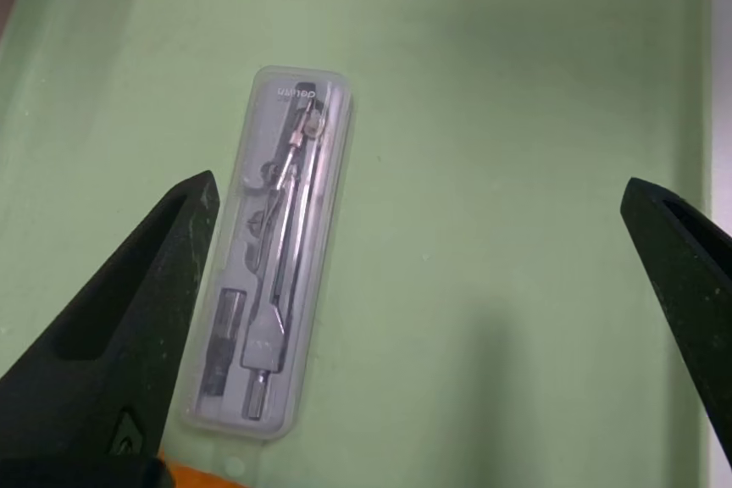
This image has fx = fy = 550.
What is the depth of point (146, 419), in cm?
8.2
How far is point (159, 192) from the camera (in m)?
0.204
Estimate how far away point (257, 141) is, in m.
0.197
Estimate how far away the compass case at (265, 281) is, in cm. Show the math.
True size ≈ 12.8 cm
Edges: (231, 430), (315, 70)
Size in pixels = √((315 − 231)² + (430 − 70)²) = 370 px
Depth = focal length × true size / size in pixels = 550 × 12.8 / 370 = 19.0 cm
